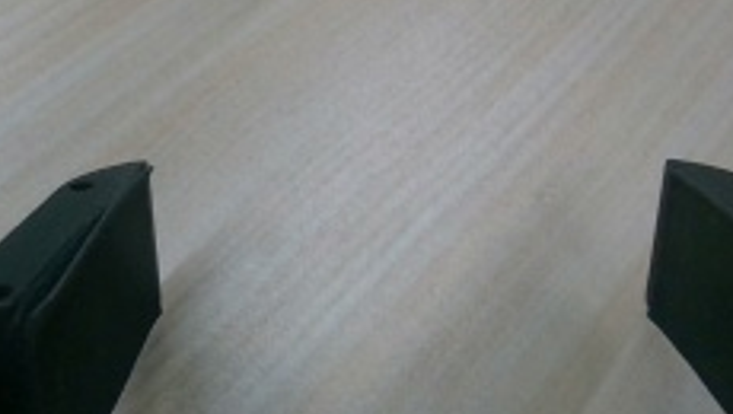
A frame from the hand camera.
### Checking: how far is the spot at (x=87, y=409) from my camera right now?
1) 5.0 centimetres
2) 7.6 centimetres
2

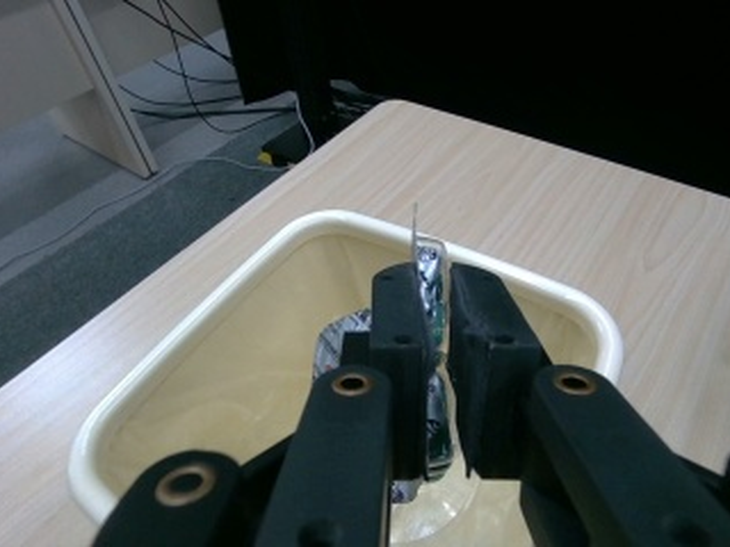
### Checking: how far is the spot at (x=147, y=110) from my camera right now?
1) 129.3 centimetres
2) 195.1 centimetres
2

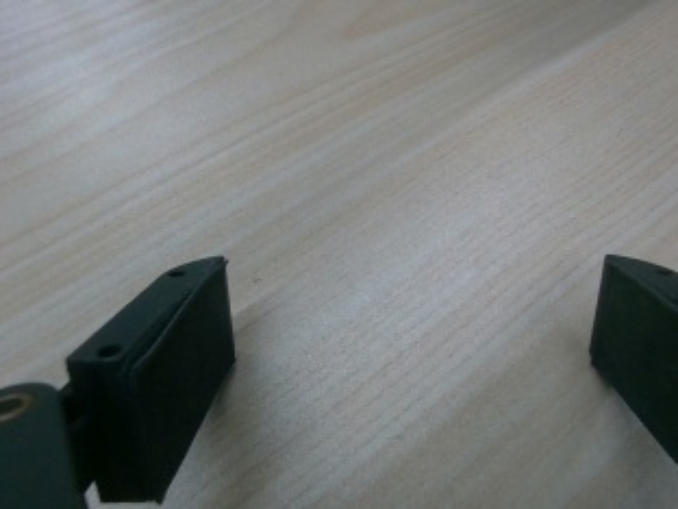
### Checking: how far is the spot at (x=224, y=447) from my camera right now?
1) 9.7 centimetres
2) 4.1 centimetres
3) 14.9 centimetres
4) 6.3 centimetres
1

